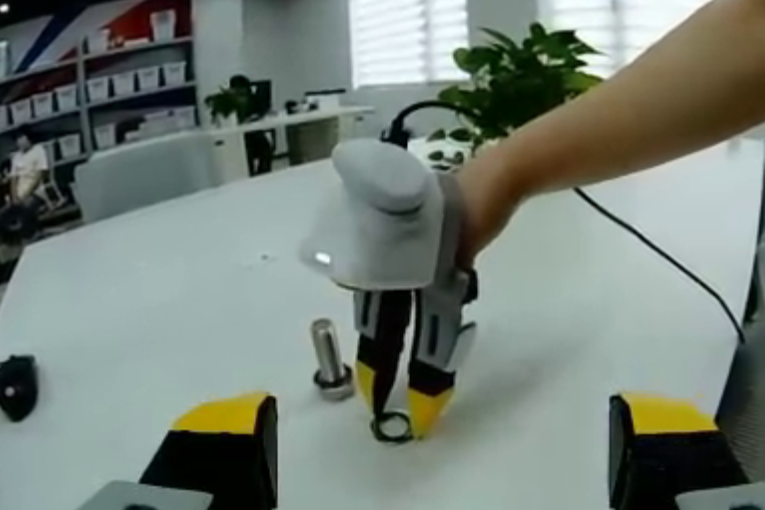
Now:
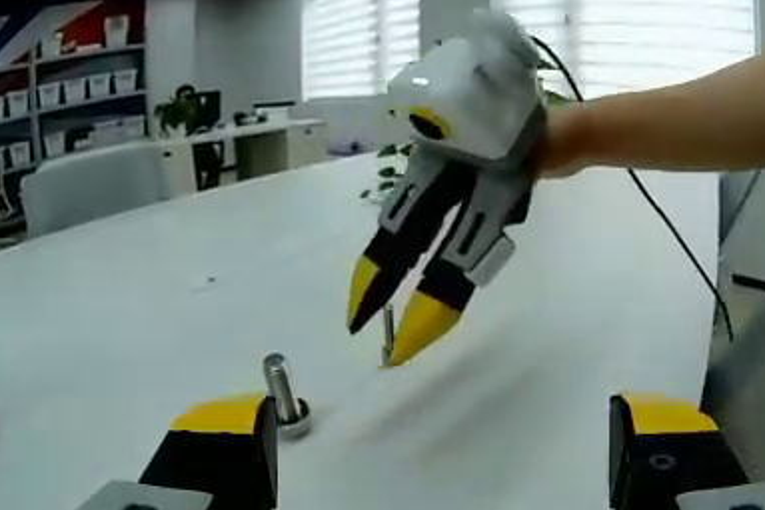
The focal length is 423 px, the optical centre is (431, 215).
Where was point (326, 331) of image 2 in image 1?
hidden
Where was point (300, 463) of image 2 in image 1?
[333, 426]
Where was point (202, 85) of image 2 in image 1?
[253, 74]
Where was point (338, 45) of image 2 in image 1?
[387, 32]
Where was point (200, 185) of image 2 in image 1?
[252, 171]
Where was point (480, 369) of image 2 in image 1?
[510, 345]
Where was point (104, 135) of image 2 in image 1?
[155, 125]
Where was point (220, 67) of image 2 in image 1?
[271, 56]
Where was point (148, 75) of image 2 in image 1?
[197, 66]
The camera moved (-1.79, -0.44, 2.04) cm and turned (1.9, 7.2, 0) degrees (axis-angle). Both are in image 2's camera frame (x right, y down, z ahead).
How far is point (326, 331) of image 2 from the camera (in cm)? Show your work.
Same point in image 1: hidden, so can't triangulate
Depth by eye: about 42.9 cm
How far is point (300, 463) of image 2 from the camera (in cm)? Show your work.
Same point in image 1: (333, 426)
Lens distortion: too large to triangulate
Depth by eye: about 25.6 cm
